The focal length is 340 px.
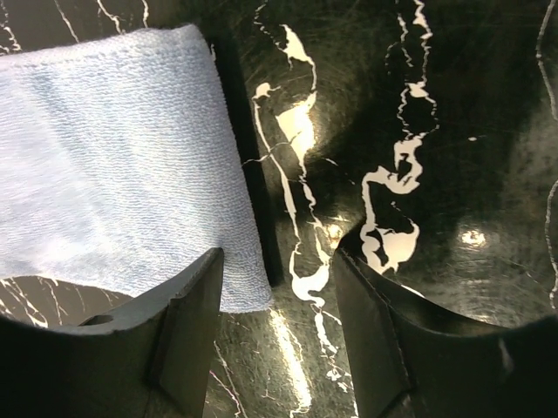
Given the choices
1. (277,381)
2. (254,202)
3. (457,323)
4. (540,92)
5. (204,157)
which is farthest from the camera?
(277,381)

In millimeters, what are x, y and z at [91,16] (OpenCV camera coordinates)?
(-84, -86, 148)

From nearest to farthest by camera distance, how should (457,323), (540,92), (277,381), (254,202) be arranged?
(457,323) → (540,92) → (254,202) → (277,381)

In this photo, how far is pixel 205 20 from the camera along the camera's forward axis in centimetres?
12.9

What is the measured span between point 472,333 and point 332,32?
100 millimetres

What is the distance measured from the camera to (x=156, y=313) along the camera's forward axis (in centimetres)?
8.0

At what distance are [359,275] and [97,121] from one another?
0.386ft

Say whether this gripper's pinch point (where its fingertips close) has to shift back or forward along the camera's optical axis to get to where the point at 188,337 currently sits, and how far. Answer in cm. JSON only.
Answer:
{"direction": "back", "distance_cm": 5.5}

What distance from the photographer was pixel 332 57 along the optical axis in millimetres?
117

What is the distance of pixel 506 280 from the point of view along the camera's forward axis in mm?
127

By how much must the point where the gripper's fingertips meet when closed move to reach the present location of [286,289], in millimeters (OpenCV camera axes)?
(4, 19, 24)

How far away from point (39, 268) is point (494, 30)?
0.243 meters

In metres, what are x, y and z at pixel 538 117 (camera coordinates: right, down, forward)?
(0.077, -0.029, 0.102)

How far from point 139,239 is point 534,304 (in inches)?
6.65

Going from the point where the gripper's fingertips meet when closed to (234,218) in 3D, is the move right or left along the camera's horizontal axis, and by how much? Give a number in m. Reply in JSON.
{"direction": "left", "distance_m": 0.018}

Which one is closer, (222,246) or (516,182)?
(516,182)

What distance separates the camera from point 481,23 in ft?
0.321

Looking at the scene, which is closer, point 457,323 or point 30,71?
point 457,323

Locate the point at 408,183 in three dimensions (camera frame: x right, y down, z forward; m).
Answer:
(0.047, -0.011, 0.126)

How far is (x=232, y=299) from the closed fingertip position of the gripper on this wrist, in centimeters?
3.1

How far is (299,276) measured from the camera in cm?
16.6

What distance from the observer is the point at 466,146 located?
0.371 feet

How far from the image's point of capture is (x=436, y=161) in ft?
0.390

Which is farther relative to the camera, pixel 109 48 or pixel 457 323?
pixel 109 48

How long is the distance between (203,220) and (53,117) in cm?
7.8

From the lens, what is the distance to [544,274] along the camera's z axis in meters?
0.121

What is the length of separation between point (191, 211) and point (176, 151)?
0.026m
